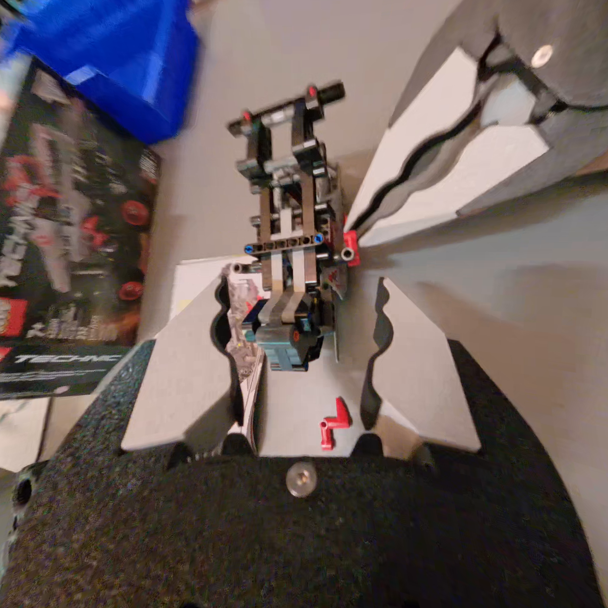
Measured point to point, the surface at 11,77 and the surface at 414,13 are 382 millimetres apart.
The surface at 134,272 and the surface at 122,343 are 85 millimetres apart.
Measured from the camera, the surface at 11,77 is 229 millimetres away.
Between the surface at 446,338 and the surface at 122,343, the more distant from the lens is the surface at 122,343.
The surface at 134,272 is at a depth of 310 millimetres.
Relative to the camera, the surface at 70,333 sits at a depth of 246 millimetres.
